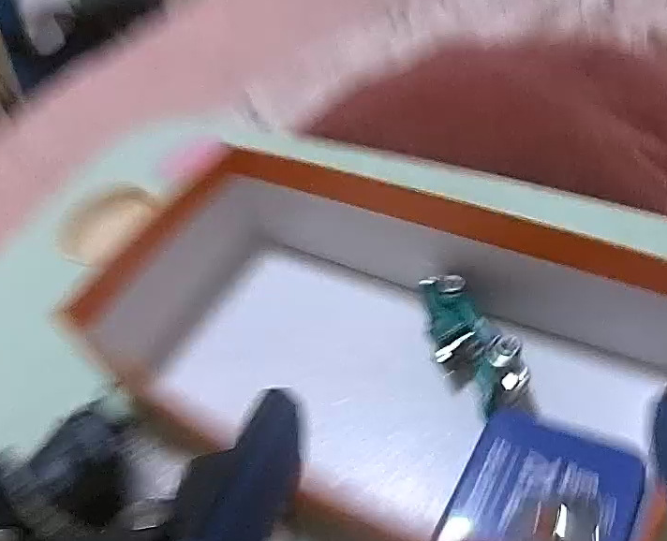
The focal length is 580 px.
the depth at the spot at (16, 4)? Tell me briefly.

58.5 inches or so.

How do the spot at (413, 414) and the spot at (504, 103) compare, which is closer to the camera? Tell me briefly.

The closer one is the spot at (413, 414).

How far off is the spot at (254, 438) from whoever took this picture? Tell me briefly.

The depth is 3.8 inches.

